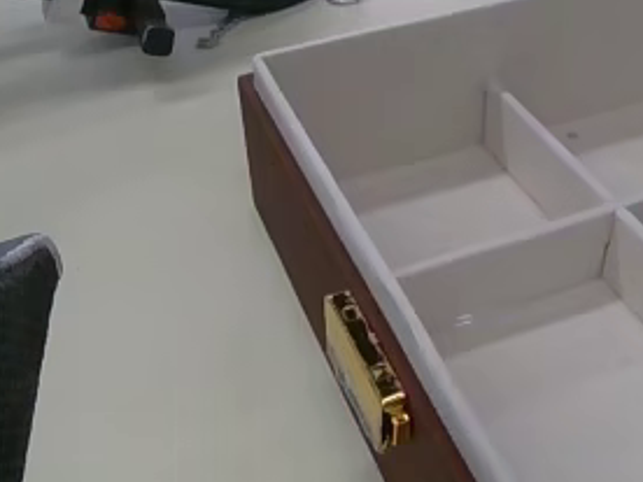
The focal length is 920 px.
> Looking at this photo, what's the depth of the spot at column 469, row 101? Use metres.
0.295 meters.
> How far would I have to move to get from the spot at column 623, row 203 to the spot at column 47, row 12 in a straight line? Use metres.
0.237 meters.
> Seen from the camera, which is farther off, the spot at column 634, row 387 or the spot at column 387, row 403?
The spot at column 634, row 387.
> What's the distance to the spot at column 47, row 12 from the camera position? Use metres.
0.361 meters.
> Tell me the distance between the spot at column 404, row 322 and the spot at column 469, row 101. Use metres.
0.129 meters.
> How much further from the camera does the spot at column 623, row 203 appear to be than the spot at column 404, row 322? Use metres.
0.064 meters.
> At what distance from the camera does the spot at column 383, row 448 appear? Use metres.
0.191 meters.
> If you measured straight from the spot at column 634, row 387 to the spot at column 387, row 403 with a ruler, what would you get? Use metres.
0.082 meters.
